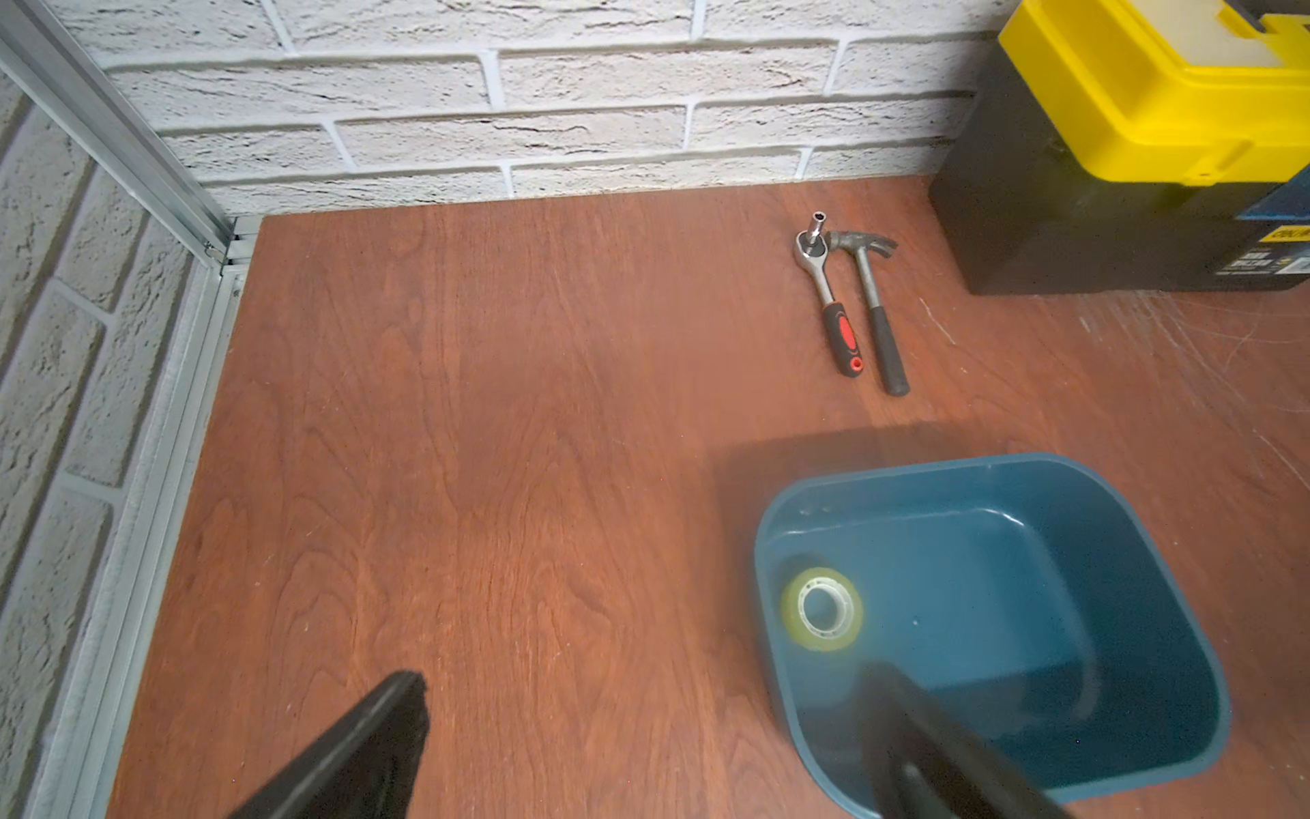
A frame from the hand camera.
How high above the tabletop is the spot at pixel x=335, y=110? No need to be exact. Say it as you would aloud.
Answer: Seventy-seven millimetres
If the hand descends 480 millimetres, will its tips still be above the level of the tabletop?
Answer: No
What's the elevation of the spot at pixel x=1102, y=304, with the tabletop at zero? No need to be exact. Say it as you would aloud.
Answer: Zero millimetres
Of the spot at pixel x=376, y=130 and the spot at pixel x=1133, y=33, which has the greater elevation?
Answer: The spot at pixel x=1133, y=33
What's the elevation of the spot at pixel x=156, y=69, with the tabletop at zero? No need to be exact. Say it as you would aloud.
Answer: One hundred twelve millimetres
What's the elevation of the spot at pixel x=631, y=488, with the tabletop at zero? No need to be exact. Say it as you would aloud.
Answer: Zero millimetres
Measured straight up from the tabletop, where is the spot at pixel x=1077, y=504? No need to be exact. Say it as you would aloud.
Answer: Forty-eight millimetres
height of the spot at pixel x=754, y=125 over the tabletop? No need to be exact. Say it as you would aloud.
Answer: Forty-four millimetres
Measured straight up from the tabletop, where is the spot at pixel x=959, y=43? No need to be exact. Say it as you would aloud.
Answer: One hundred eight millimetres
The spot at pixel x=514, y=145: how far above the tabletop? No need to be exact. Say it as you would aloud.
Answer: Thirty-seven millimetres
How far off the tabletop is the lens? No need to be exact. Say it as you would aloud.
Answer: Three hundred thirty-six millimetres
